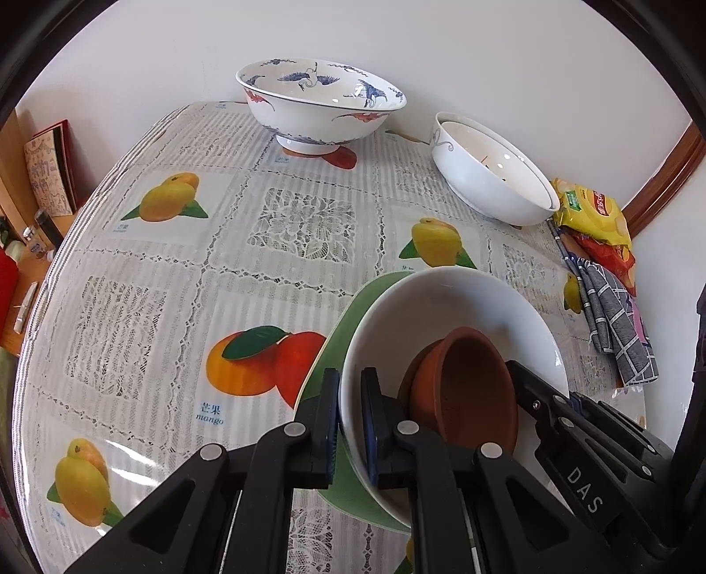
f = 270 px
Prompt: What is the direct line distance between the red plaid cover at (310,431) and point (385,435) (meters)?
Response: Red plaid cover not visible

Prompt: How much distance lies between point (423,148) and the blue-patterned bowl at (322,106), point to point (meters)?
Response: 0.22m

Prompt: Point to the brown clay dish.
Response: (468,389)

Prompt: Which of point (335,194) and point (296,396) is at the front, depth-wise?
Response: Point (296,396)

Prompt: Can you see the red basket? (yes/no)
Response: No

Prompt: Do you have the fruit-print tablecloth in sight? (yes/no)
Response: Yes

